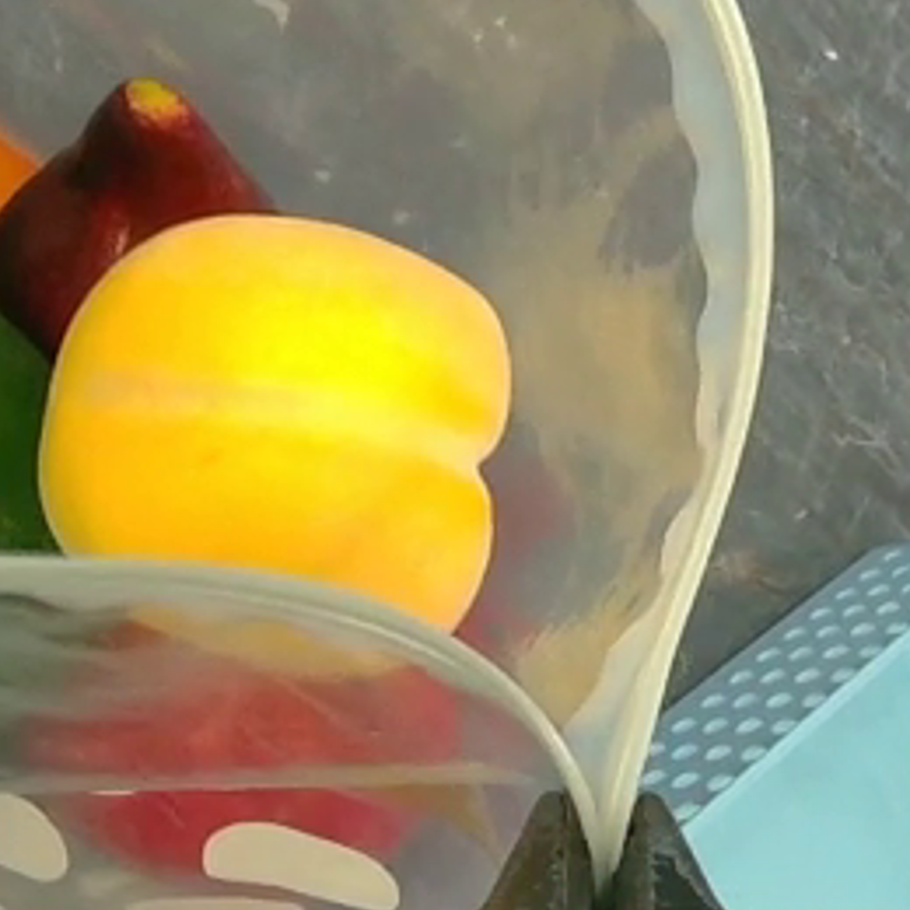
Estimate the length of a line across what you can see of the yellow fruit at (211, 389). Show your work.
Actual size ~ 5.5 cm
Endpoints: (57, 358), (493, 448)
Apparent size = sqrt((493 - 57)**2 + (448 - 358)**2) = 445 px
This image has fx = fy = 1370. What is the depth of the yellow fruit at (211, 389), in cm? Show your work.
Depth = focal length * actual size / apparent size = 1370 * 5.5 / 445 = 16.9 cm
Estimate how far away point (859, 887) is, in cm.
52.6
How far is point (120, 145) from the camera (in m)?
0.186
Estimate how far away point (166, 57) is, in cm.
35.9
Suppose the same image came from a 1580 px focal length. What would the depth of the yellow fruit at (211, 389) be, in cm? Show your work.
Depth = focal length * actual size / apparent size = 1580 * 5.5 / 445 = 19.5 cm
